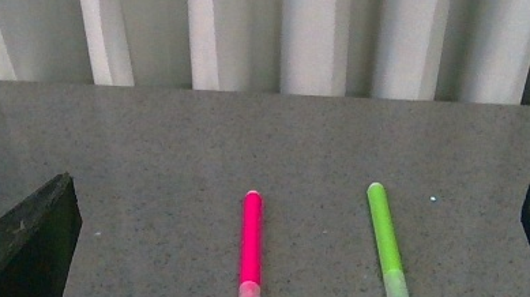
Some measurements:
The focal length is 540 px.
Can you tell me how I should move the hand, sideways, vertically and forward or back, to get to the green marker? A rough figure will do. 10 centimetres to the right / 26 centimetres down / 22 centimetres forward
